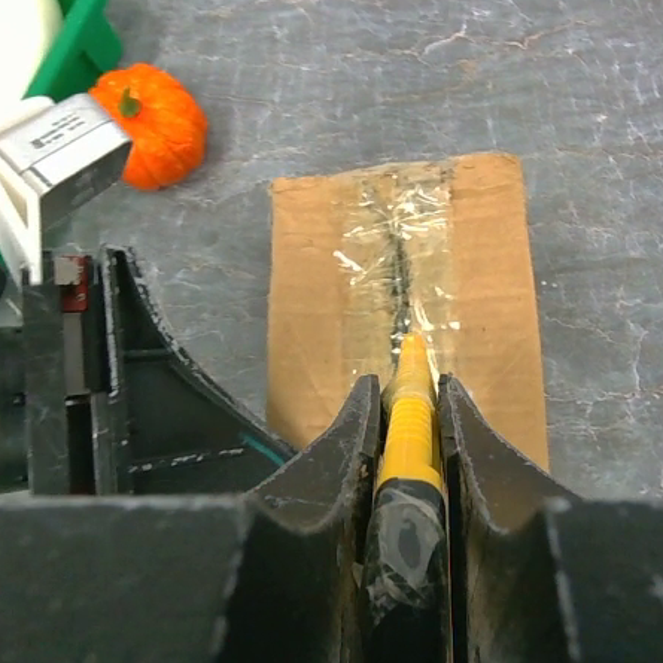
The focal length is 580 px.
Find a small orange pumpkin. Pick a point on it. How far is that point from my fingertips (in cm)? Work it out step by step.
Where the fingertips would meet: pixel (410, 392), depth ~ 14.9 cm
Small orange pumpkin: pixel (161, 118), depth ~ 36.8 cm
Ahead = object depth - fingertip depth = 36.8 - 14.9 = 21.9 cm
Right of the fingertips ~ -16.1 cm
Down from the fingertips ~ -14.7 cm
Distance = sqrt(ahead**2 + right**2 + down**2) = sqrt(21.9**2 + (-16.1)**2 + (-14.7)**2) = 30.9 cm
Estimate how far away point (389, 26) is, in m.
0.436
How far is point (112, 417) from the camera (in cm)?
18.6
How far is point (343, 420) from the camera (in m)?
0.112
